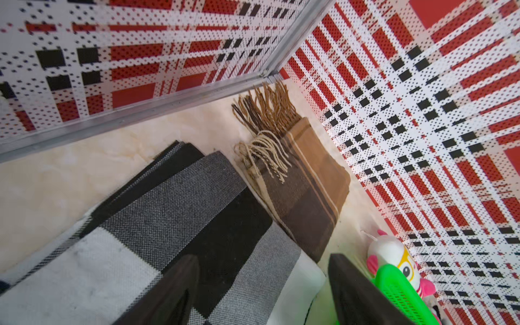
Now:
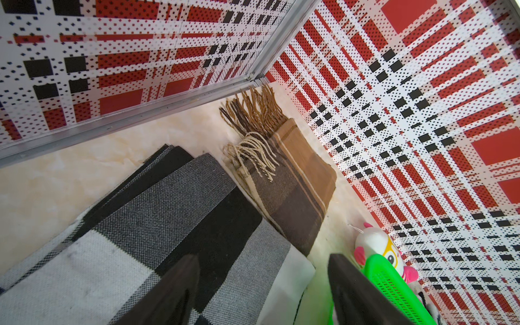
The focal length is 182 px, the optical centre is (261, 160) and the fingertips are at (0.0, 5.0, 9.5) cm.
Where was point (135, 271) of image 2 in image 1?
[141, 271]
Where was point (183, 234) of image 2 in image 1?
[191, 235]
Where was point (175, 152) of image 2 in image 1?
[186, 149]
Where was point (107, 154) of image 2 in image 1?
[118, 148]
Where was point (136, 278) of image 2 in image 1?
[143, 279]
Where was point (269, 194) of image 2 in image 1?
[280, 196]
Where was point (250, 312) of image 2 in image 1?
[258, 320]
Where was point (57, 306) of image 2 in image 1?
[62, 305]
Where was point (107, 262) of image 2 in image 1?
[113, 261]
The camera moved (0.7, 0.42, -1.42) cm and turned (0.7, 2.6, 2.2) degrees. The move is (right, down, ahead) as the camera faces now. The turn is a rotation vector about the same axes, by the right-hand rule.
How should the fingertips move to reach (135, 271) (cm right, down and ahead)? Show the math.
Match in image 1: (141, 271)
Lens distortion: small
Without the rotation = (141, 271) rotated by (-0.7, -2.6, -2.2) degrees = (132, 283)
Shift in y = 283 − 271 = 12 px
Pixels from centre = 283 − 160 = 123 px
Depth = (focal length × move down − pixels from centre × move ahead) / shift = (182 × 0.42 − 123 × (-1.42)) / 12 = (76.44 − (-174.66)) / 12 = 251.1 / 12 = 20.9 cm
Right of the camera ≈ -14.5 cm
Down from the camera ≈ 11.9 cm
From the fingertips = (right, down, depth) − fingertips = (-14.5, 11.9, 20.9) − (0.0, 5.0, 9.5) = (-14.5, 6.9, 11.4) cm
Between the fingers? no
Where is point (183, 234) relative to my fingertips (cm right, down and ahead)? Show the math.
Match in image 1: (191, 235)
Lens distortion: small
Without the rotation = (191, 235) rotated by (-0.7, -2.6, -2.2) degrees = (184, 242)
Shift in y = 242 − 234 = 8 px, too small to triangulate
Depth ≈ 24.4 cm
Right of the camera ≈ -10.4 cm
Down from the camera ≈ 9.3 cm
From the fingertips = (right, down, depth) − fingertips = (-10.4, 9.3, 24.4) − (0.0, 5.0, 9.5) = (-10.4, 4.3, 14.9) cm
Between the fingers? no
